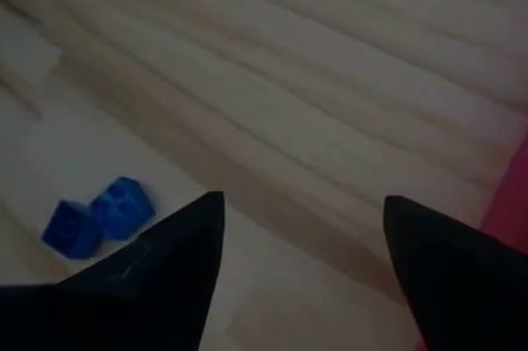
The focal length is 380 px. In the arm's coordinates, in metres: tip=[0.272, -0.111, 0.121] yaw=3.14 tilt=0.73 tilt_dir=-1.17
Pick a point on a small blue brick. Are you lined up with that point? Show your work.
Small blue brick: at (100, 216)
Going straight down, the gripper lands at: (362, 233)
Gap right in the picture ≈ -0.174 m
Gap up in the picture ≈ 0.014 m
Picture right, in the arm's axes = (cos(yaw), sin(yaw)) = (cos(3.14), sin(3.14)) = (-1.000, 0.002)
Picture up, in the arm's axes = (-sin(yaw), cos(yaw)) = (-0.002, -1.000)
Move = gap right × picture right + gap up × picture up = -0.174 × (-1.000, 0.002) + 0.014 × (-0.002, -1.000) = (0.174, -0.014) m
Goal = tip + move = (0.272, -0.111) + (0.174, -0.014) = (0.446, -0.125) m
Length of the move = √(0.174² + (-0.014)²) = 0.175 m
Lined up (within 0.02 m)? 0.175 ≥ 0.02, so no
